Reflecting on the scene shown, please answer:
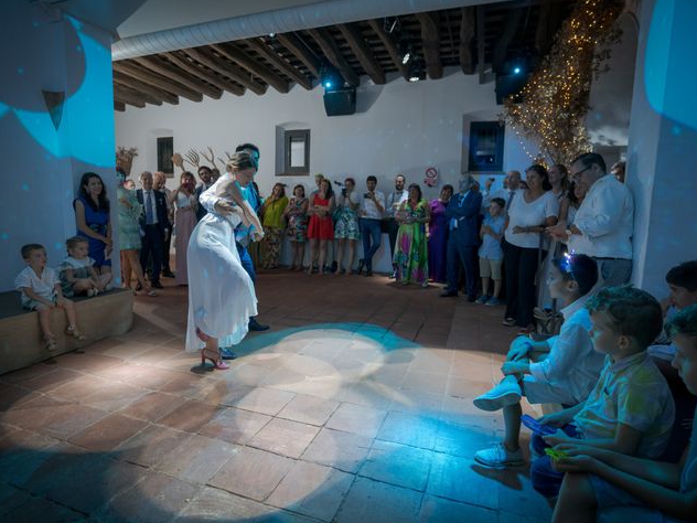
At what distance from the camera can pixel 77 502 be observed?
1747 mm

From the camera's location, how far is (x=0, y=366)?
2950 mm

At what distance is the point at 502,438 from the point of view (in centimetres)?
227

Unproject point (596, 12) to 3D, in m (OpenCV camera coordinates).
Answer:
(2.49, -2.50, 4.26)

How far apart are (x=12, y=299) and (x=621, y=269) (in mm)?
4611

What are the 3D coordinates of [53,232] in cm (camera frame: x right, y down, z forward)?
(-275, -27, 396)

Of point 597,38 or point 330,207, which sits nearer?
point 597,38

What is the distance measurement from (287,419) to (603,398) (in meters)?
1.63

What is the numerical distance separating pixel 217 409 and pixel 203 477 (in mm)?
627

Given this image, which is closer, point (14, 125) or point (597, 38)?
point (14, 125)

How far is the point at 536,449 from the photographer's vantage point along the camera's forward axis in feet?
5.78

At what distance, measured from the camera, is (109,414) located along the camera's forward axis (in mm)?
2451

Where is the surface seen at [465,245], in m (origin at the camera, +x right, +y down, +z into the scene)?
(1.53, -0.21, 5.52)

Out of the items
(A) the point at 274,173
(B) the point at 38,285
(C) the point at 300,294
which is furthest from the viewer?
(A) the point at 274,173

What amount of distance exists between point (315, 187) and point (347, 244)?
1.48m

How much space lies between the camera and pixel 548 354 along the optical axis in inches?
78.1

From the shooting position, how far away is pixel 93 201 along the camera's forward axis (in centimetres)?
404

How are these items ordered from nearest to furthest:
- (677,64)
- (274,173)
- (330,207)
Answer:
(677,64) < (330,207) < (274,173)

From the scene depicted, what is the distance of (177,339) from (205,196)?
4.83ft

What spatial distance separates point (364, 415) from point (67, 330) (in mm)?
2510

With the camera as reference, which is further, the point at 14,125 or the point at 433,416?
the point at 14,125

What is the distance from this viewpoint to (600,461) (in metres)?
1.19

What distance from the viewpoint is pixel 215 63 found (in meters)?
6.66
